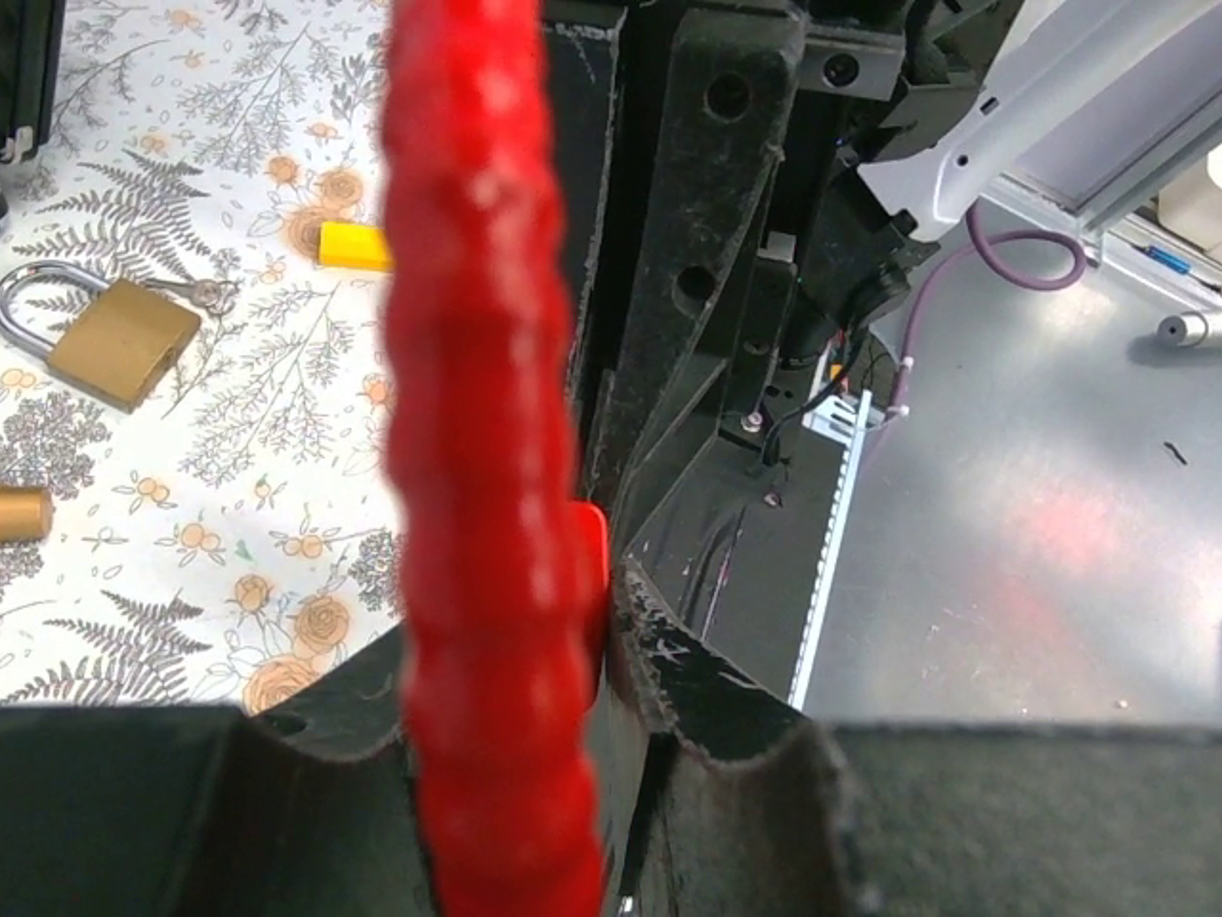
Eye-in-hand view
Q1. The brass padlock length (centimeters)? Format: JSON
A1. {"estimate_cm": 10.5}

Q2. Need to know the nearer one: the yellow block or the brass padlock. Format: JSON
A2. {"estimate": "brass padlock"}

